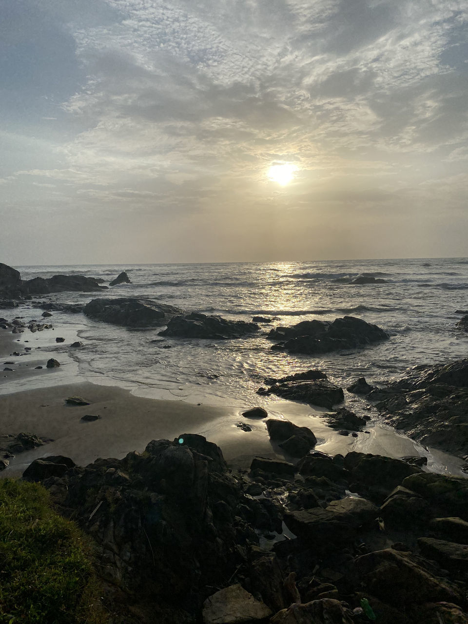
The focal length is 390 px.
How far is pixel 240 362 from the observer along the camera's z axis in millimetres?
20078

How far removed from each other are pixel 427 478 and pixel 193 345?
17.8 metres

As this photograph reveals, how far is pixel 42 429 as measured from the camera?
37.8 ft

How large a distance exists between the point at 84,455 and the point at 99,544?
4.73 meters

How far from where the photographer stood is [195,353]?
2195 centimetres

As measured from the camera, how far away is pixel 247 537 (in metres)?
6.45

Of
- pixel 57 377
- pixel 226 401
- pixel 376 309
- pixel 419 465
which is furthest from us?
pixel 376 309

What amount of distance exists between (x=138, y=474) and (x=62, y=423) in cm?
630

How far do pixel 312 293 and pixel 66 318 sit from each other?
35.9 m

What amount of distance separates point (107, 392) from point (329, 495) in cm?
981

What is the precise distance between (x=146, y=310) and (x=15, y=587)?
1173 inches

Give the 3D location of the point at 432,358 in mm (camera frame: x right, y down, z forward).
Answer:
(9742, 2289, 19281)

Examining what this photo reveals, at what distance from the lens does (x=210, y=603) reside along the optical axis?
199 inches

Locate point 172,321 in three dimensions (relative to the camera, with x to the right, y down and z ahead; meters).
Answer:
(-4.52, 0.70, 28.77)

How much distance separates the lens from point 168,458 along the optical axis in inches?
258

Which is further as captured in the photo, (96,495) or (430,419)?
(430,419)

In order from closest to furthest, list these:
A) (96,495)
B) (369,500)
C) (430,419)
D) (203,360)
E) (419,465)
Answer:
(96,495)
(369,500)
(419,465)
(430,419)
(203,360)

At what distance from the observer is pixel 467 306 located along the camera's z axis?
39344 mm

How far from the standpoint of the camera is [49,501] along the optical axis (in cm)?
649

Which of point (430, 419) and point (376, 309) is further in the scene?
point (376, 309)

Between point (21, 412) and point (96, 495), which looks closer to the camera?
point (96, 495)

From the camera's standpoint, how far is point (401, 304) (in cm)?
4156

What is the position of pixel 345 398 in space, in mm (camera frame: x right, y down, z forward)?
(4196, 3227, 14711)
